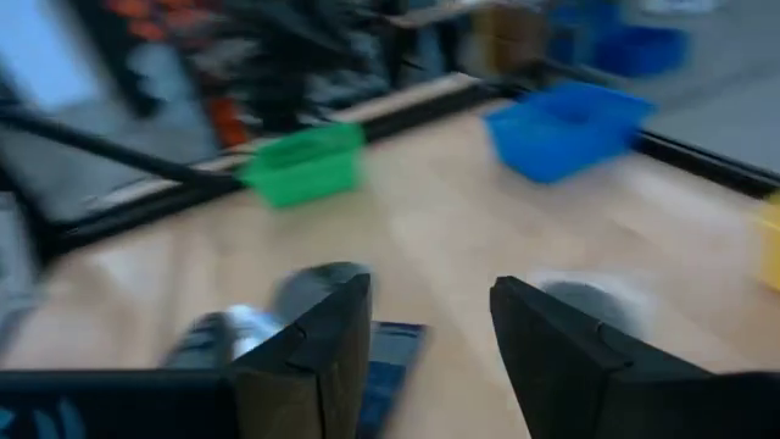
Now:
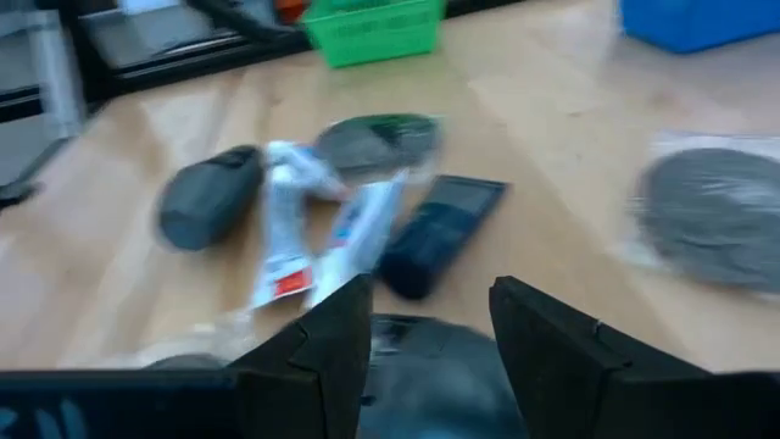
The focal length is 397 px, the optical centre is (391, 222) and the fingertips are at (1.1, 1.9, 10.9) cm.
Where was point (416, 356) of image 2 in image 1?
out of view
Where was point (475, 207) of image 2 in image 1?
[404, 360]
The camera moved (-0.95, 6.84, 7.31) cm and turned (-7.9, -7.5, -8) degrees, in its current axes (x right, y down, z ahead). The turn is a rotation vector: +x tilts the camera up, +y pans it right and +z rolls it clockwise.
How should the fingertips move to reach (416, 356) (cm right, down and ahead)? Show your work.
Match in image 1: out of view, so can't triangulate
Estimated depth ≈ 12.8 cm
Right of the camera = (x - centre x) · depth / focal length = (416 - 391) · 12.8 / 397 = 0.8 cm
Down from the camera = (y - centre y) · depth / focal length = (356 - 222) · 12.8 / 397 = 4.3 cm
From the fingertips = (right, down, depth) - fingertips = (0.8, 4.3, 12.8) - (1.1, 1.9, 10.9) = (-0.3, 2.4, 1.9) cm
Would the fingertips close on that exact spot? no
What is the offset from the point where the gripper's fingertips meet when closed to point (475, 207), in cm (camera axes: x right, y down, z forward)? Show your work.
Match in image 1: (404, 360)
Lens distortion: small
With the camera's turn undone = (404, 360) rotated by (7.9, 7.5, 8) degrees = (440, 306)
Shift in y = 306 - 207 = 99 px
Pixels from centre = 306 - 222 = 84 px
Depth = (focal length · move down - pixels from centre · move ahead) / shift = (397 · 6.84 - 84 · 7.31) / 99 = (2715.48 - 614.04) / 99 = 2101.44 / 99 = 21.2 cm
Right of the camera = (x - centre x) · depth / focal length = (475 - 391) · 21.2 / 397 = 4.5 cm
Down from the camera = (y - centre y) · depth / focal length = (207 - 222) · 21.2 / 397 = -0.8 cm
From the fingertips = (right, down, depth) - fingertips = (4.5, -0.8, 21.2) - (1.1, 1.9, 10.9) = (3.4, -2.7, 10.3) cm
Would the fingertips close on that exact spot? no
